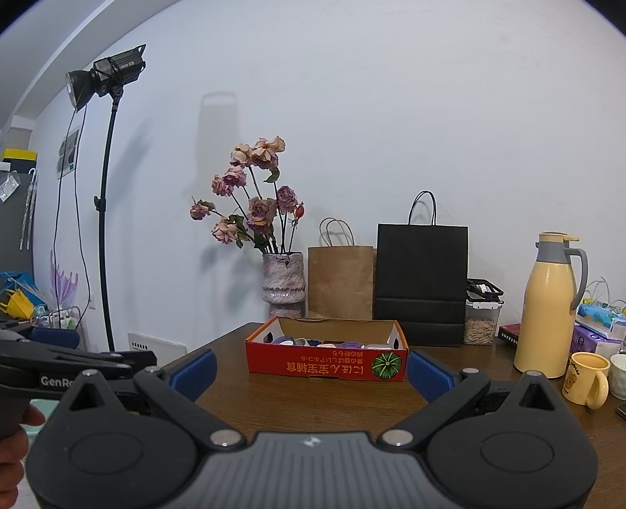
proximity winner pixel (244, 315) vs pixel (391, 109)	pixel (391, 109)
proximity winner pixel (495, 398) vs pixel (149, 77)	pixel (495, 398)
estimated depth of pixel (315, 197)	37.5 inches
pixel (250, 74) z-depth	39.9 inches
